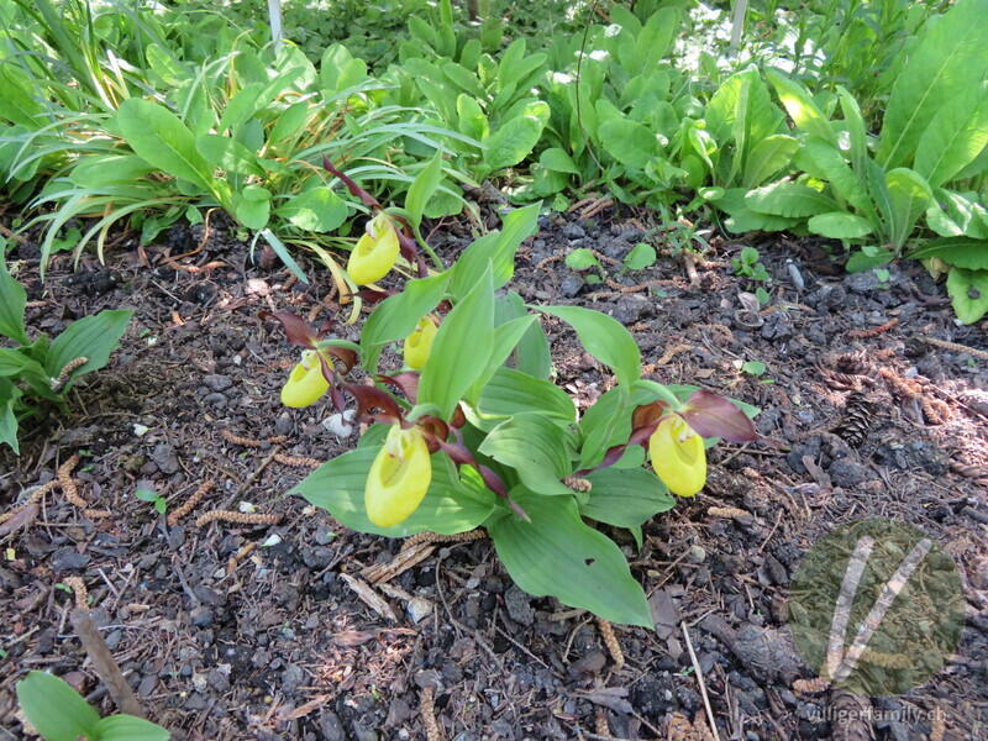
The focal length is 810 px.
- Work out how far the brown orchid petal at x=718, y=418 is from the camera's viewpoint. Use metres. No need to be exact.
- Looks like 0.35 metres.
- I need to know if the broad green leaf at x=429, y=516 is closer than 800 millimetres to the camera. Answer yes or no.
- Yes
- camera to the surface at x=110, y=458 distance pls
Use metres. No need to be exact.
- I'd estimate 0.56 metres.
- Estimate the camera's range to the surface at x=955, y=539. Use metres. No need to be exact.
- It's about 0.48 metres away.
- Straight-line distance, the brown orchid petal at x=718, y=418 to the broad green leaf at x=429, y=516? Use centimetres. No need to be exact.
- I'd say 16 centimetres.
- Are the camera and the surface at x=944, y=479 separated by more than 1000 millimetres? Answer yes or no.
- No
